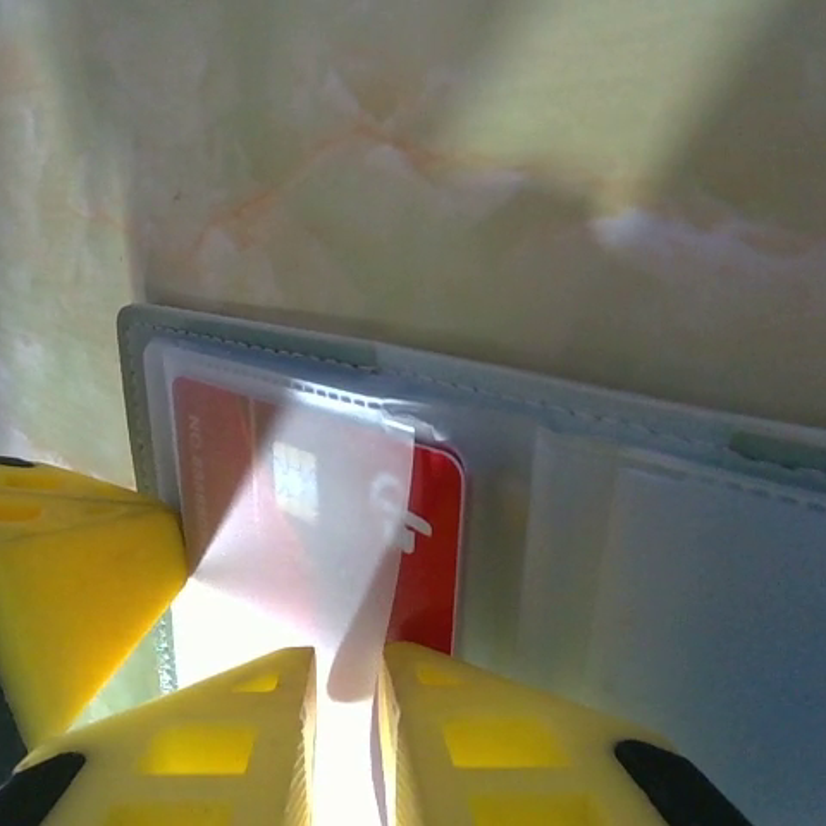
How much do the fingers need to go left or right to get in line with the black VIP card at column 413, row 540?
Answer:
can't see any black VIP card
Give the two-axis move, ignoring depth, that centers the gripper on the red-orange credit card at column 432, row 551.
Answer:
right by 10 millimetres / up by 21 millimetres
